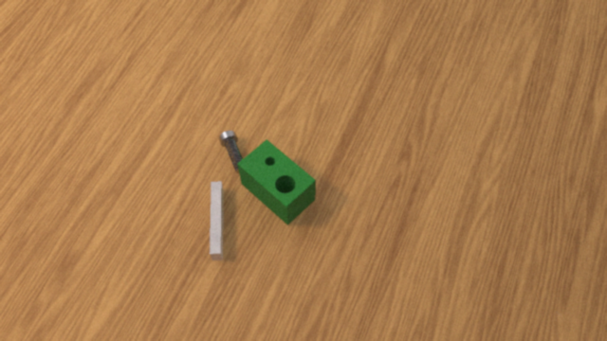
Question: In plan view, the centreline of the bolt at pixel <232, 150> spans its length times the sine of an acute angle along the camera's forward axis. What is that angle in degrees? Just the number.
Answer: 67

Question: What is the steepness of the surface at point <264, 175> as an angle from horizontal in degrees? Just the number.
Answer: 0

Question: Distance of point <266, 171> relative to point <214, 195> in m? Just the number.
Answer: 0.06

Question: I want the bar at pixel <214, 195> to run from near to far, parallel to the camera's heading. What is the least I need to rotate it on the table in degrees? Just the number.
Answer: 3

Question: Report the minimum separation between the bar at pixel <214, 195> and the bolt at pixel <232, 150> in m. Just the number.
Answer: 0.02

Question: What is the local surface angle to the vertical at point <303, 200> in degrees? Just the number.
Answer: 0

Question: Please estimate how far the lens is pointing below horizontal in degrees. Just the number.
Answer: 60

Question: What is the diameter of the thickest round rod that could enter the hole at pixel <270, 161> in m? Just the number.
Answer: 0.01

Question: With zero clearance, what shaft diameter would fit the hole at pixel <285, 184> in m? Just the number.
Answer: 0.02

